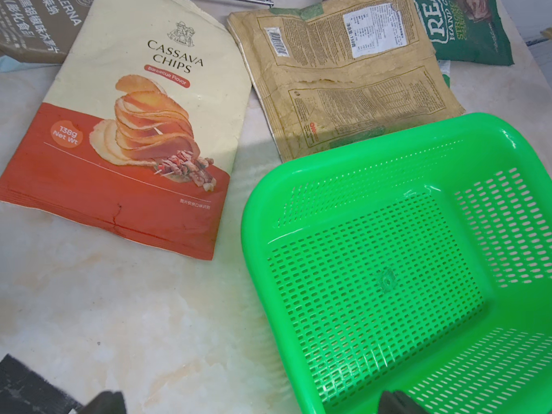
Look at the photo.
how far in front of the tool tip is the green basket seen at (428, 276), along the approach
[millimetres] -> 228 mm
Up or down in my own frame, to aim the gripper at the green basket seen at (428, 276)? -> down
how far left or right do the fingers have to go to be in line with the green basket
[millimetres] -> right by 234 mm
